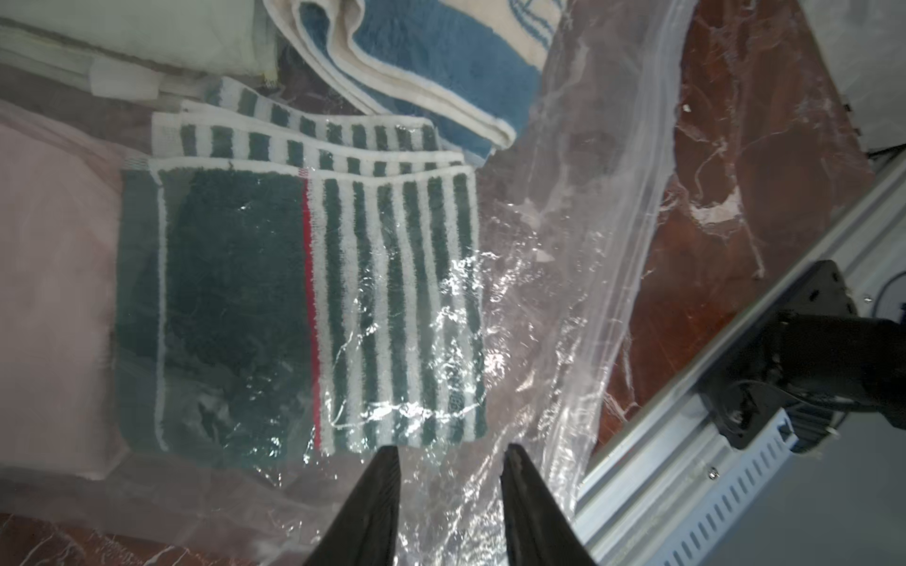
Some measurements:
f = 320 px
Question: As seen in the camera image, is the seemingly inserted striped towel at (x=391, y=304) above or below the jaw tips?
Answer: Above.

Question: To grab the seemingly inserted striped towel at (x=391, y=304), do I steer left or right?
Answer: Left.

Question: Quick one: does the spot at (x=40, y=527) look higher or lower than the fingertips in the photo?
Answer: Lower.

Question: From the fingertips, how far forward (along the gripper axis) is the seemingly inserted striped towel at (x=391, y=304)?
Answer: ~82 millimetres.

